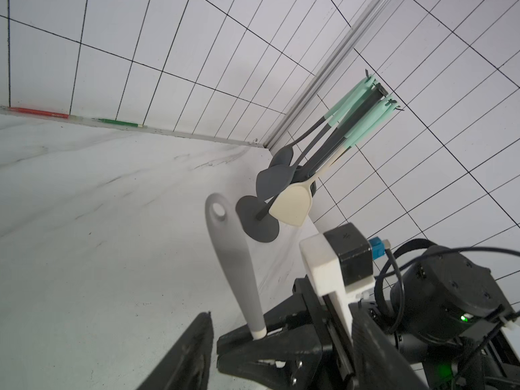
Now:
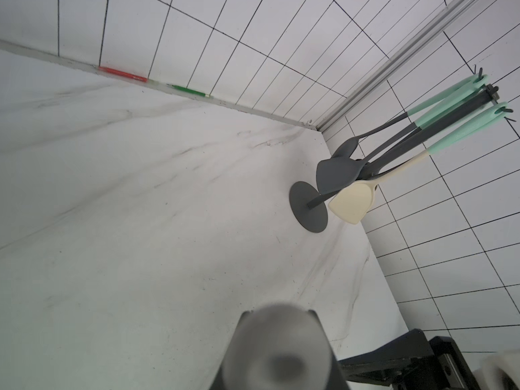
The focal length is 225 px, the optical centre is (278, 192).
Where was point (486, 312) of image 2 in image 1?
hidden
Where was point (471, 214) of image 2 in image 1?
[405, 200]
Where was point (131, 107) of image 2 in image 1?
[46, 142]
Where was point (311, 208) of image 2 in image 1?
[260, 219]
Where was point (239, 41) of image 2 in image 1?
[162, 71]
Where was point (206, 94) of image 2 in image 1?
[138, 125]
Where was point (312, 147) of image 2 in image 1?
[258, 163]
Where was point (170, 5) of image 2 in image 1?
[80, 42]
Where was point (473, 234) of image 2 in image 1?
[410, 217]
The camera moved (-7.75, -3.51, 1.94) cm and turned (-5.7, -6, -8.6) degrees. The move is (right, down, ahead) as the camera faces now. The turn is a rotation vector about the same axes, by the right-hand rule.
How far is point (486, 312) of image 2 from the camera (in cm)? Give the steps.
In image 1: hidden, so can't triangulate
Estimated depth ≈ 56.1 cm
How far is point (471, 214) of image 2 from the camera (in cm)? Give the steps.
In image 1: (405, 200)
Lens distortion: small
With the camera's turn undone = (405, 200) rotated by (5.7, 6, 8.6) degrees = (436, 199)
Shift in x = 436 - 471 = -35 px
Pixels from centre = 436 - 278 = 158 px
Depth = (focal length * move right - pixels from centre * move ahead) / shift = (225 * (-7.75) - 158 * 1.94) / (-35) = (-1743.75 - 306.52) / (-35) = -2050.27 / (-35) = 58.6 cm
